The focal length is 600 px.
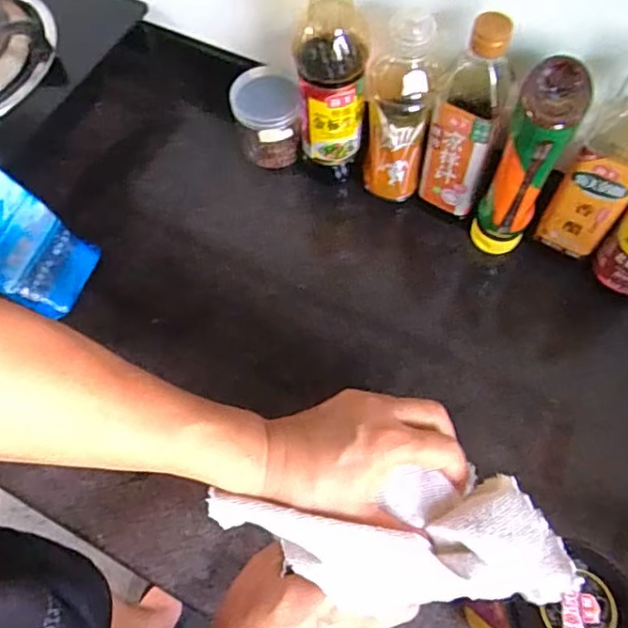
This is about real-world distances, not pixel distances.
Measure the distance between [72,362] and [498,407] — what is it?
0.411m

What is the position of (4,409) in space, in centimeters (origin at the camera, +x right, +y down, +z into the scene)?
(-17.1, 5.3, 32.9)

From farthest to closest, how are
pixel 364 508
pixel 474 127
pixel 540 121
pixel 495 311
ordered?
pixel 495 311 > pixel 474 127 > pixel 540 121 > pixel 364 508

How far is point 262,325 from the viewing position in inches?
24.88

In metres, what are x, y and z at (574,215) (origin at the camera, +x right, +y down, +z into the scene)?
(0.253, -0.095, 0.576)

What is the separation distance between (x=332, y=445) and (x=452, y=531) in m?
0.095

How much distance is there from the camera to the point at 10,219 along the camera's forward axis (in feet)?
1.976

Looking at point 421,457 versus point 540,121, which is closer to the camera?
point 421,457

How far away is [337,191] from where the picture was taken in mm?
709

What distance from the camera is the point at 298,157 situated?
0.716 metres

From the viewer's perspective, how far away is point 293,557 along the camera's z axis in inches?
15.17

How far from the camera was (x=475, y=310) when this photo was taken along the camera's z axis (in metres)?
0.636

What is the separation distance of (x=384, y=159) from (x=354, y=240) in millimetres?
99

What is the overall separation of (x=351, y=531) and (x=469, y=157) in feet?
1.215

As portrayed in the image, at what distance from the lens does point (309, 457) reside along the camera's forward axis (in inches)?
14.95

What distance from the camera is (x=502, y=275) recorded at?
2.136 ft

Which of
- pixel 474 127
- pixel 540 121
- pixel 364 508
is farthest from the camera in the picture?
pixel 474 127

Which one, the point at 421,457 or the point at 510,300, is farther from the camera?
the point at 510,300

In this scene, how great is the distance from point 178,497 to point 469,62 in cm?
47.2

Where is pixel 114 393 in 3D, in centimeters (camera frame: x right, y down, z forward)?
(-11.7, 4.7, 34.9)

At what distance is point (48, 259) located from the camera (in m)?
0.632

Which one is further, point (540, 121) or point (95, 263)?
point (95, 263)

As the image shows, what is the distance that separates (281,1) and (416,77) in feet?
0.588
